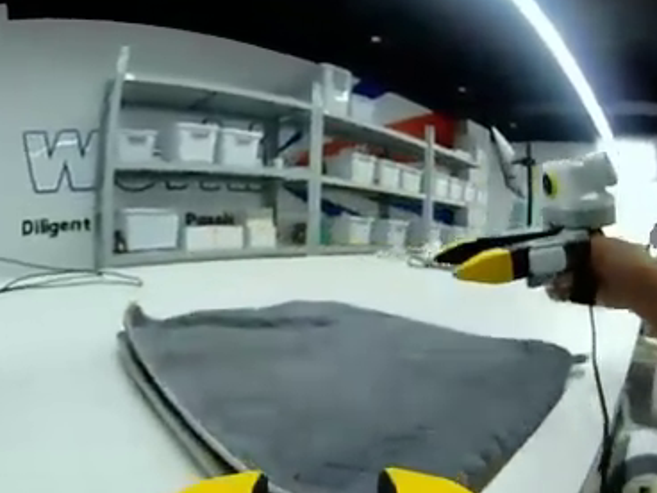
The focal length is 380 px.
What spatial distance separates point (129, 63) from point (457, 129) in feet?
14.15

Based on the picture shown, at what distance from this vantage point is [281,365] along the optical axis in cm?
29.2

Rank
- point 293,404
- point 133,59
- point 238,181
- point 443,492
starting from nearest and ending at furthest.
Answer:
point 443,492 → point 293,404 → point 133,59 → point 238,181

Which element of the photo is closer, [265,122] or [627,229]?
[265,122]

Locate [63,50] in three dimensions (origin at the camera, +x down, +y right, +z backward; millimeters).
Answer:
(-1575, -1936, -2051)

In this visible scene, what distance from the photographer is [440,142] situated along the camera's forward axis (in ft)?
16.38

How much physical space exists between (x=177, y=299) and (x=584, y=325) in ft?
2.23

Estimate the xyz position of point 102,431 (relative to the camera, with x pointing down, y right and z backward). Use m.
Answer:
(0.110, -0.142, -0.185)

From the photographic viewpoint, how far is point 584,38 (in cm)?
267.5

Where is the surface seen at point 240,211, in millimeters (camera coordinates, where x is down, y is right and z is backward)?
(-309, -750, -3179)

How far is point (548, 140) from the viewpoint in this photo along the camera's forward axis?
5.40 meters

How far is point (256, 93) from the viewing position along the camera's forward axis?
252.3 cm

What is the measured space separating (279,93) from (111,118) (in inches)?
73.36

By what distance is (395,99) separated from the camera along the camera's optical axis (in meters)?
4.53

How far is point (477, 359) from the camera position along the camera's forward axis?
318mm

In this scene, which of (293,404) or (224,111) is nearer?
(293,404)

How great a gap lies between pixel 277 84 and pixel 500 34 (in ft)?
7.21

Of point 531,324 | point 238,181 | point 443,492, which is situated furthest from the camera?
point 238,181

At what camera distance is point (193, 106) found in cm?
264.9

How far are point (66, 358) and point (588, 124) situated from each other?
6330 mm

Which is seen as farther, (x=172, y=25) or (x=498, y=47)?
(x=498, y=47)

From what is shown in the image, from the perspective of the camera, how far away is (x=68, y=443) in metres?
0.16

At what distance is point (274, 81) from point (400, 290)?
3.15m
